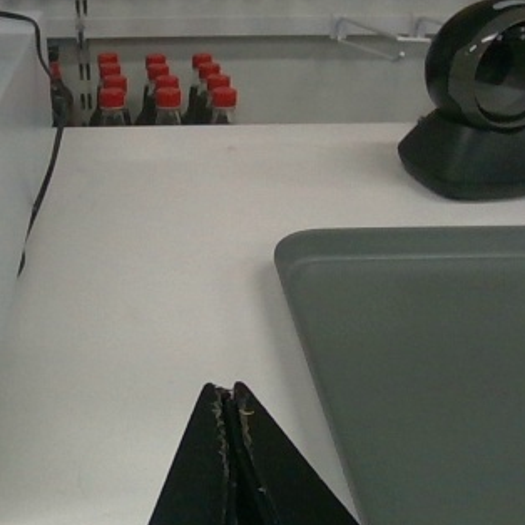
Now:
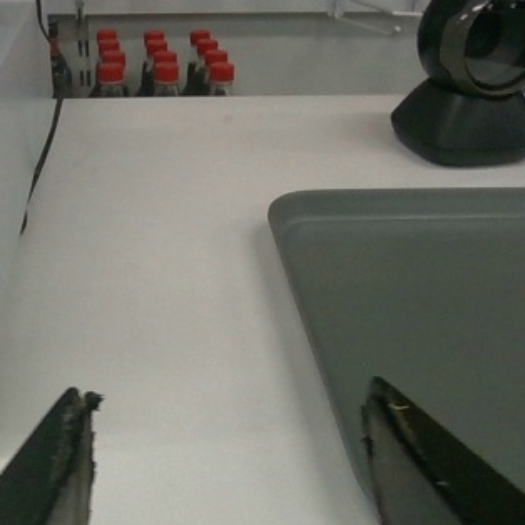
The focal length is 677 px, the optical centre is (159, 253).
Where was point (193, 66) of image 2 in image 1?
[194, 89]
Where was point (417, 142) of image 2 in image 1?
[425, 175]
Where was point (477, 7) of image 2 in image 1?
[486, 38]
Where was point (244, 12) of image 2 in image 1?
[247, 35]
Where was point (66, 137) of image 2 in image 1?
[65, 169]
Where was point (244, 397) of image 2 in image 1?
hidden
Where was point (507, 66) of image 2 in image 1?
[517, 97]
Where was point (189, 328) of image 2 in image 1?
[193, 379]
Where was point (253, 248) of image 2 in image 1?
[258, 289]
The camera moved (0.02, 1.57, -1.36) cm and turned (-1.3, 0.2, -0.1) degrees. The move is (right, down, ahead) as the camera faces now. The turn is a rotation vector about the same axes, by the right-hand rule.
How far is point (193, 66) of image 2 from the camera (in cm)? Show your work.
Match in image 1: (194, 89)
Lens distortion: small
Corrected for the turn = (194, 89) rotated by (1.3, -0.2, 0.1) degrees = (192, 73)
Parallax in y = 73 - 66 = 7 px, too small to triangulate
Estimated depth ≈ 98.1 cm
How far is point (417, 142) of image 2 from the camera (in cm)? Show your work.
Match in image 1: (425, 175)
Lens distortion: small
Corrected for the turn = (425, 175) rotated by (1.3, -0.2, 0.1) degrees = (423, 160)
Parallax in y = 160 - 142 = 18 px
Pixels from centre = 160 - 253 = -93 px
Depth = (focal length * move down - pixels from centre * move ahead) / parallax = (677 * 1.57 - (-93) * (-1.36)) / 18 = (1062.89 - 126.48) / 18 = 936.41 / 18 = 52.0 cm
